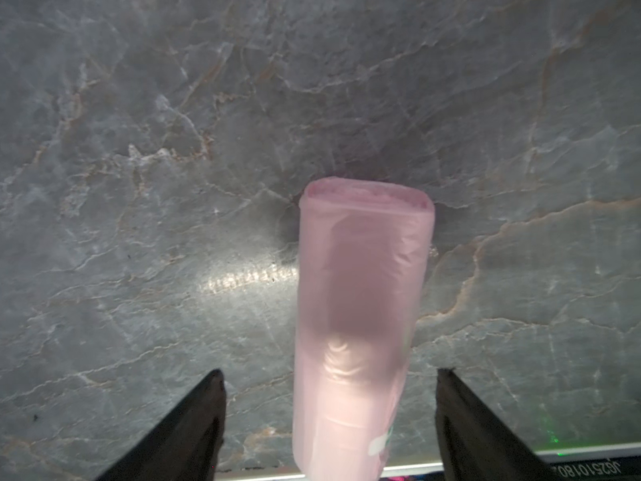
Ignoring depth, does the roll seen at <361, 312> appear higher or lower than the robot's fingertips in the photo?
higher
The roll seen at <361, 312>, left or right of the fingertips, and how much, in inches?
right by 0.4
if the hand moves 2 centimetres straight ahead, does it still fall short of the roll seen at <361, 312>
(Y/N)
N
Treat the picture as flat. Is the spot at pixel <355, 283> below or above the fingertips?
above
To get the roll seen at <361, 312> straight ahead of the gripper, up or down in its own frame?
up
